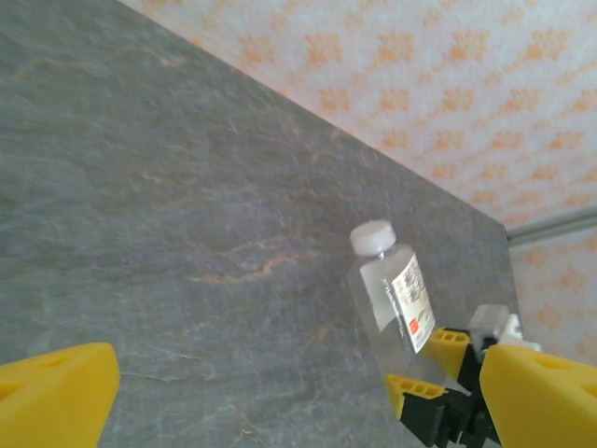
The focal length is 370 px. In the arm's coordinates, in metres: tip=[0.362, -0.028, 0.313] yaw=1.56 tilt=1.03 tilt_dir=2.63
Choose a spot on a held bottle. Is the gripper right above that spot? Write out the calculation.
Held bottle: pixel (395, 299)
Going straight down, the gripper lands at: (87, 373)
Error right in the picture ≈ 0.215 m
Error up in the picture ≈ 0.063 m
Picture right, in the arm's axes = (cos(yaw), sin(yaw)) = (cos(1.56), sin(1.56)) = (0.011, 1.000)
Picture up, in the arm's axes = (-sin(yaw), cos(yaw)) = (-1.000, 0.011)
Move = error right × picture right + error up × picture up = 0.215 × (0.011, 1.000) + 0.063 × (-1.000, 0.011) = (-0.061, 0.216) m
New position = tip + move = (0.362, -0.028) + (-0.061, 0.216) = (0.301, 0.188) m
Distance to move = √((-0.061)² + 0.216²) = 0.224 m
Lined up (within 0.02 m)? 0.224 ≥ 0.02, so no
